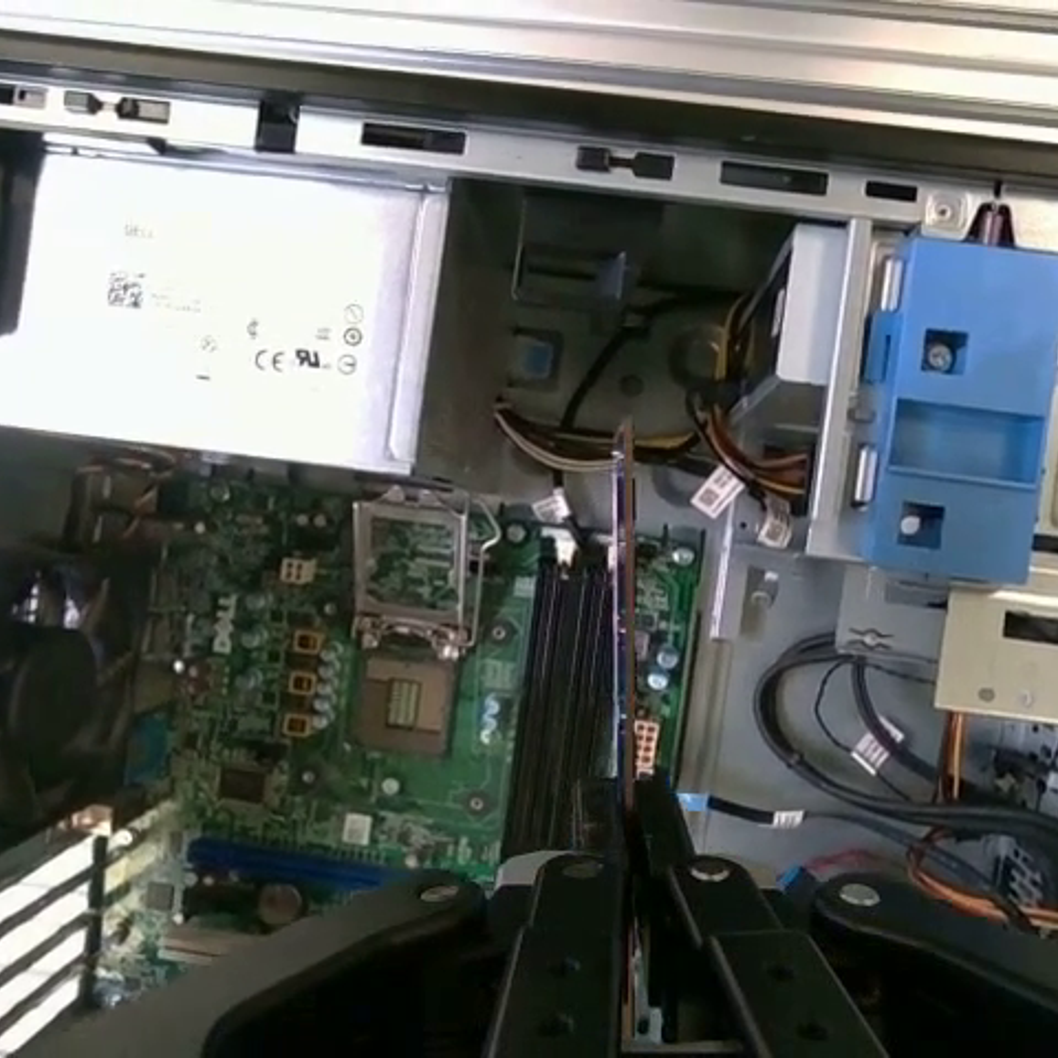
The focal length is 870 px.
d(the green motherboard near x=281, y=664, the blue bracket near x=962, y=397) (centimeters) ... 29
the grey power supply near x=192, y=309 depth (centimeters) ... 24
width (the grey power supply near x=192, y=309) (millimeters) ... 75
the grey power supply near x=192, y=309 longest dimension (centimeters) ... 11
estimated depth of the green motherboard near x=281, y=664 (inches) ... 15
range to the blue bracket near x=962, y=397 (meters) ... 0.21
